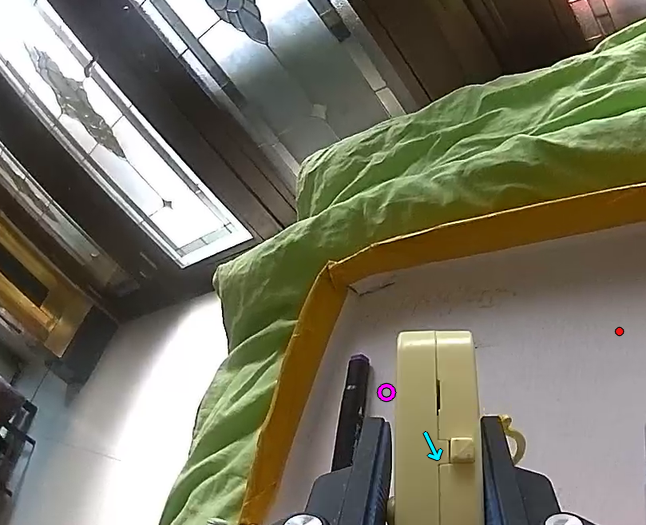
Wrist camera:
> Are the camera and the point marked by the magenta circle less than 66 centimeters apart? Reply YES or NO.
YES
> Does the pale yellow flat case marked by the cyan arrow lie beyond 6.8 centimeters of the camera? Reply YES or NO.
YES
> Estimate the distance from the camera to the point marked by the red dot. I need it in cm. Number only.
23.9
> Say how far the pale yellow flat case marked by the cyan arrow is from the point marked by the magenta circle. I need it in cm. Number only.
24.3
